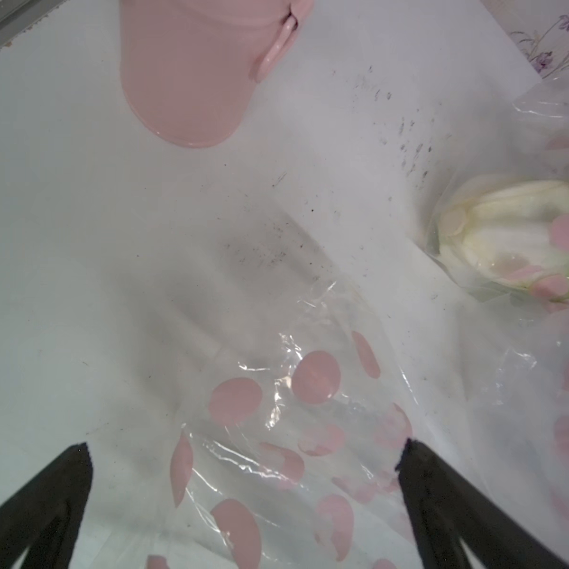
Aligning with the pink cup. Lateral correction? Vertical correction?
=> Go 22mm left and 111mm up.
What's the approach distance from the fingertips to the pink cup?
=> Estimated 120mm.
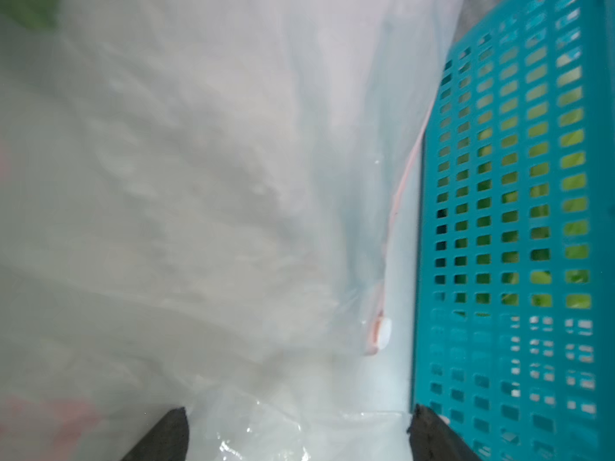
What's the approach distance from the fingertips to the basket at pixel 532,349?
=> Estimated 43mm.
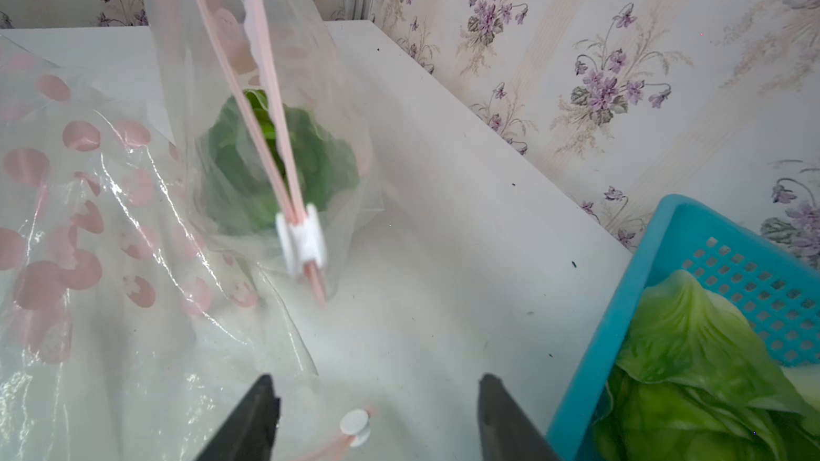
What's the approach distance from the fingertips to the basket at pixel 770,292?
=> Estimated 190mm.
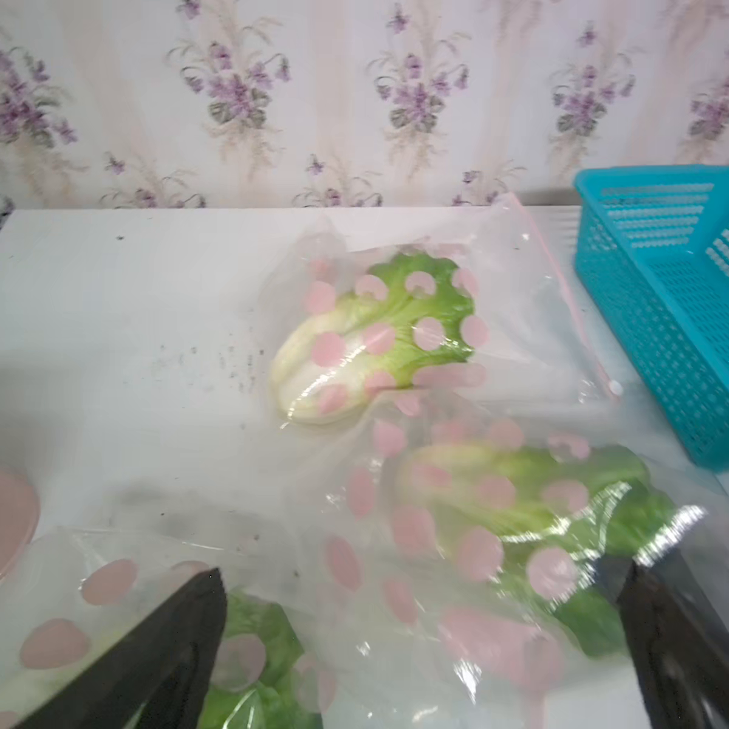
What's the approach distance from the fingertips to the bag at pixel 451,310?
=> Estimated 255mm.
